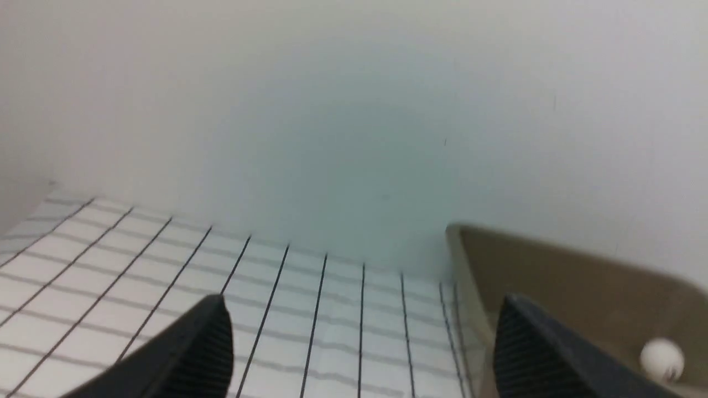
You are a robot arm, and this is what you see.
At what distance from the camera does the spot at (453, 205) appear? Answer: 0.580 m
How far back is the spot at (362, 37) relative to the spot at (371, 375), as seen by the camera? Answer: 0.109 m
I want to know how far the spot at (511, 90) is from the camera. Answer: 0.531 m
